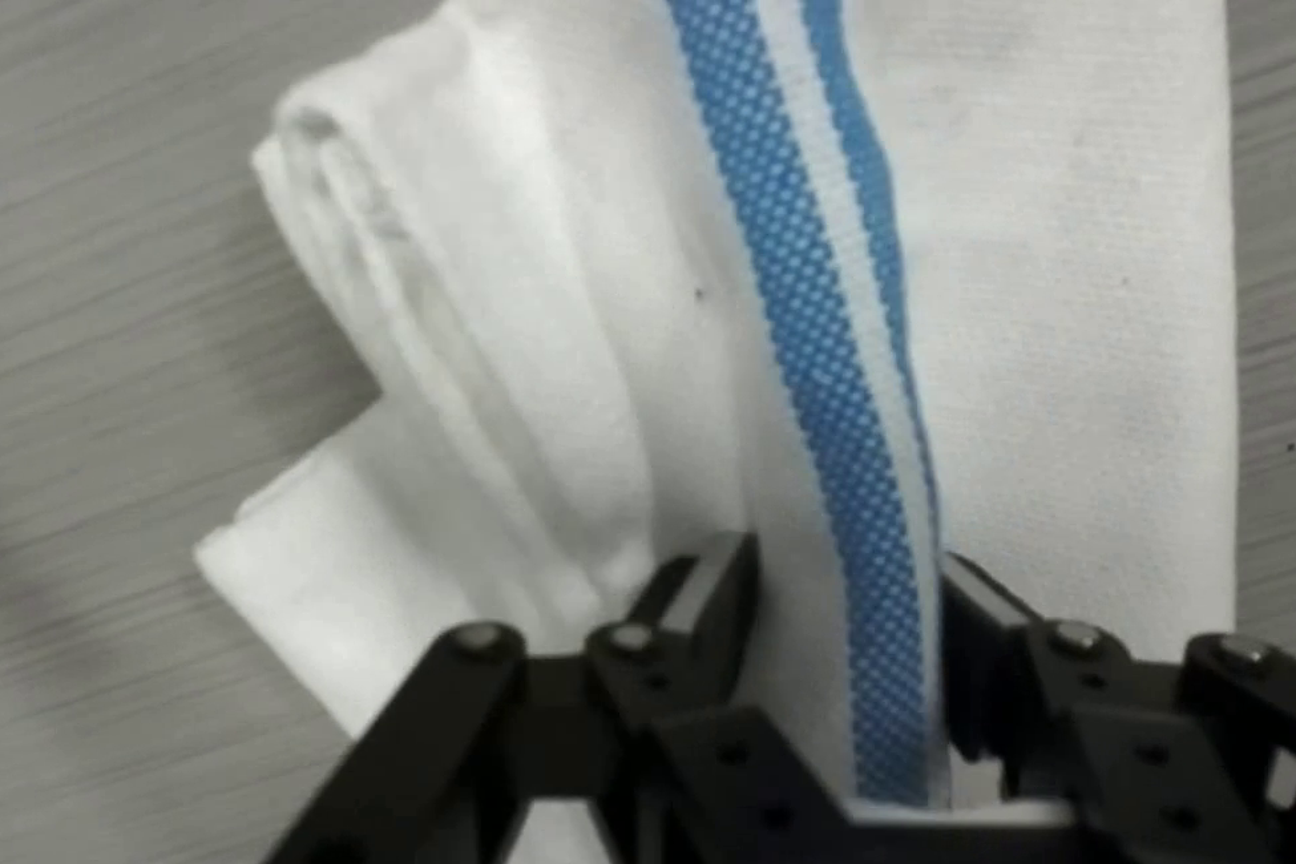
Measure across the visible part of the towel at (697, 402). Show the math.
True span ≈ 13.9 cm
Edge pixels: (378, 402), (1235, 402)
Apparent span = 1235 - 378 = 857 px
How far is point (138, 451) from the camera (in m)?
0.175
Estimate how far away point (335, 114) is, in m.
0.136
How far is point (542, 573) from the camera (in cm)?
16.2
